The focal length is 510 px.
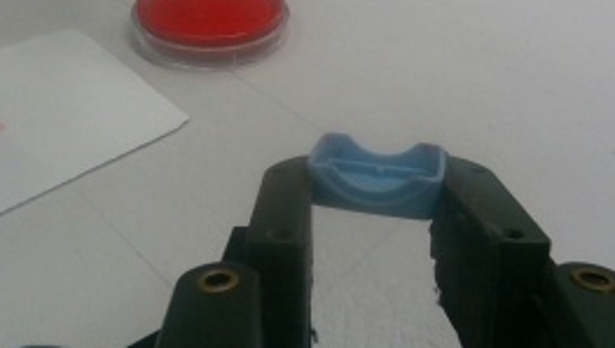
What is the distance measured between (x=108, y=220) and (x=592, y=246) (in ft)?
0.57

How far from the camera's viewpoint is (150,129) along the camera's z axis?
21.3 cm

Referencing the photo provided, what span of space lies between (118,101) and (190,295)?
0.18 metres

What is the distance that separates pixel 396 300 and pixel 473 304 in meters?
0.09

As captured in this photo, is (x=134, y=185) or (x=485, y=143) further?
(x=485, y=143)

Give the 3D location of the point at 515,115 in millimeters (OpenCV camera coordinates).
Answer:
(98, -28, 236)

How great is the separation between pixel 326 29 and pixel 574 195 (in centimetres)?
15.6

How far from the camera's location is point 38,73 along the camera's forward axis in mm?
237

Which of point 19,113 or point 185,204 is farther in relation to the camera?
point 19,113

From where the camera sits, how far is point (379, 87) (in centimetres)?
24.6

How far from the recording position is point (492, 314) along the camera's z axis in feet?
0.23

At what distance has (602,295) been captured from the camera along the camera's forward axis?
0.210ft

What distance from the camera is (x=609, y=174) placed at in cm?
21.0

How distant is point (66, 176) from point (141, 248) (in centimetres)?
4.7

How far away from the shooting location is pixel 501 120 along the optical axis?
0.23m

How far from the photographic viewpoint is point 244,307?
6.3 centimetres

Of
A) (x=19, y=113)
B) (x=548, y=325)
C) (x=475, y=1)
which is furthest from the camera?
(x=475, y=1)

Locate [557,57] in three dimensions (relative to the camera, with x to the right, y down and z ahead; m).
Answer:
(0.139, -0.065, 0.276)

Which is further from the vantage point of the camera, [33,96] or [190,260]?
[33,96]

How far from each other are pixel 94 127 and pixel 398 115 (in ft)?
0.43

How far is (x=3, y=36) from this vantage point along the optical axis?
10.16 inches

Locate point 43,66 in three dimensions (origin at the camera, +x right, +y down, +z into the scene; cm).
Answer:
(-12.3, -5.0, 24.1)

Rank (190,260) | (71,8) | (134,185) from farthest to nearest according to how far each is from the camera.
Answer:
(71,8) > (134,185) > (190,260)
